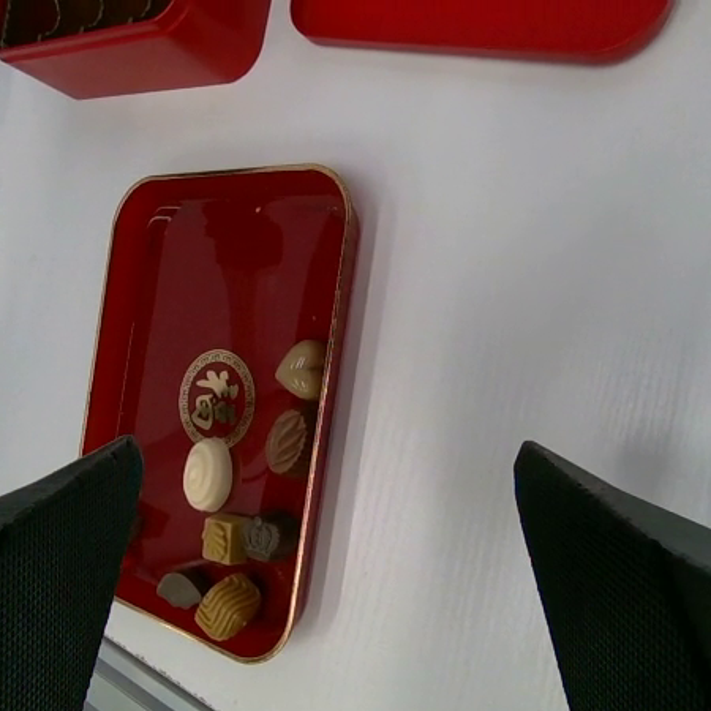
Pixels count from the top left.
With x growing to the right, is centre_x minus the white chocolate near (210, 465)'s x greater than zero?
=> yes
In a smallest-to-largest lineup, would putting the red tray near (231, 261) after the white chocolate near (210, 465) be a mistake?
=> no
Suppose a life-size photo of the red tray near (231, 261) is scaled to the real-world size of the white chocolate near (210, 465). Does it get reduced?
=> yes
